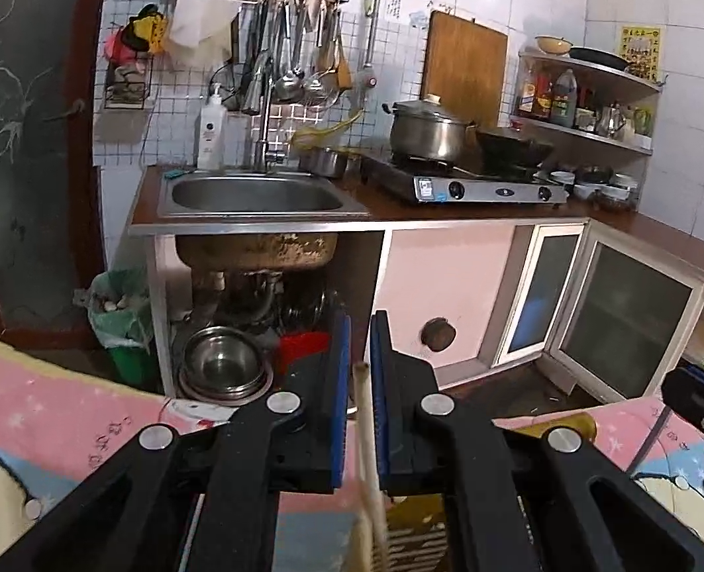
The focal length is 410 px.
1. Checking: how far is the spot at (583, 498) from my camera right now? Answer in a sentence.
The spot at (583, 498) appears at a camera distance of 52 millimetres.
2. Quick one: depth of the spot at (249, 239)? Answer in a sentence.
The z-distance from the camera to the spot at (249, 239) is 952 millimetres.
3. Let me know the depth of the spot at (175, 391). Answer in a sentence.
The spot at (175, 391) appears at a camera distance of 1063 millimetres.
